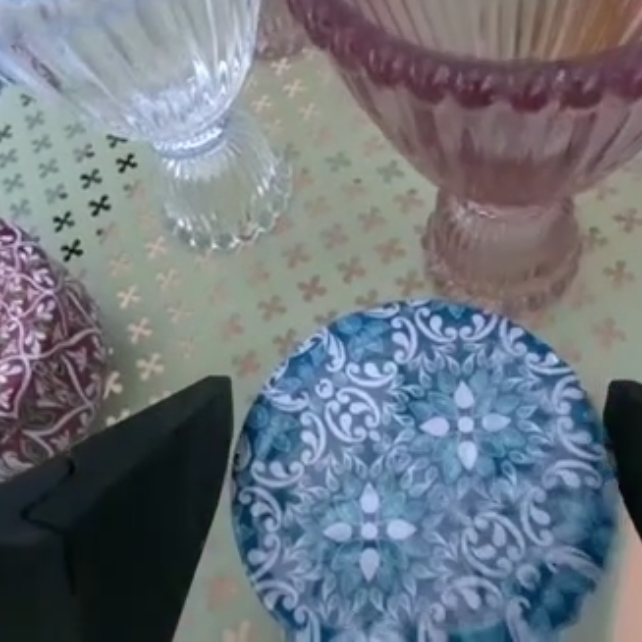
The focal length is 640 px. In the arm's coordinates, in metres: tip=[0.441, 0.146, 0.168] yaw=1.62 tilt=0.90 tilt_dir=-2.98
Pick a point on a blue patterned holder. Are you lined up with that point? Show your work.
Blue patterned holder: at (427, 485)
Where the gripper would land if lowered vertically: (416, 405)
Error right in the image ≈ 0.001 m
Error up in the image ≈ -0.014 m
Image right, in the arm's axes = (cos(yaw), sin(yaw)) = (cos(1.62), sin(1.62)) = (-0.049, 0.999)
Image up, in the arm's axes = (-sin(yaw), cos(yaw)) = (-0.999, -0.049)
Move = error right × image right + error up × image up = 0.001 × (-0.049, 0.999) + (-0.014) × (-0.999, -0.049) = (0.014, 0.002) m
Goal = tip + move = (0.441, 0.146) + (0.014, 0.002) = (0.455, 0.148) m
Distance to move = √(0.014² + 0.002²) = 0.014 m
Lined up (within 0.02 m)? 0.014 < 0.02, so yes
